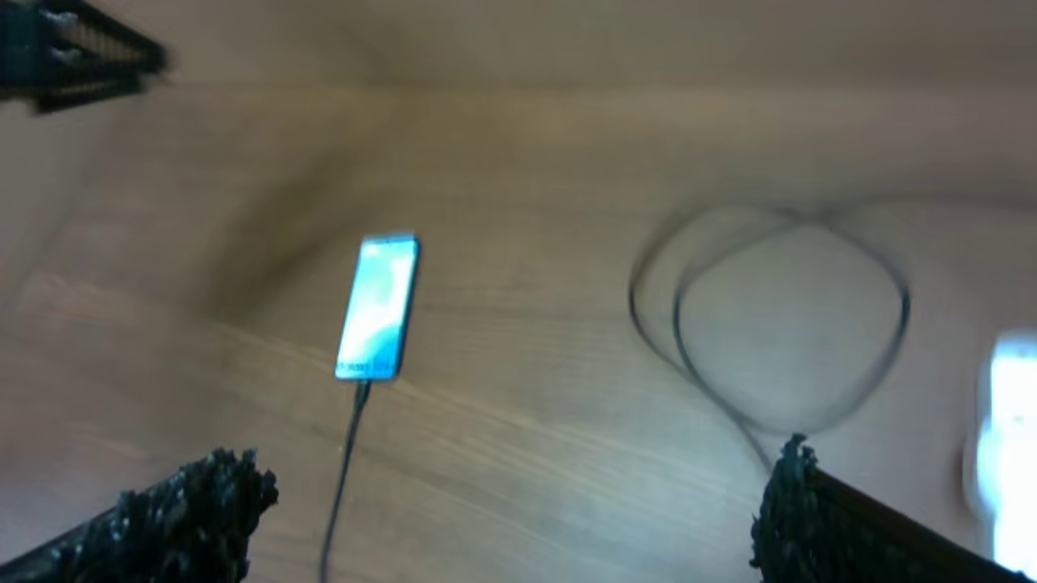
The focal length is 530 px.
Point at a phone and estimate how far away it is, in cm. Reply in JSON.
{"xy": [386, 264], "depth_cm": 58.1}
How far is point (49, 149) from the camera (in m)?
0.849
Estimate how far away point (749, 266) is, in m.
0.456
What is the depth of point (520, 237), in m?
0.547
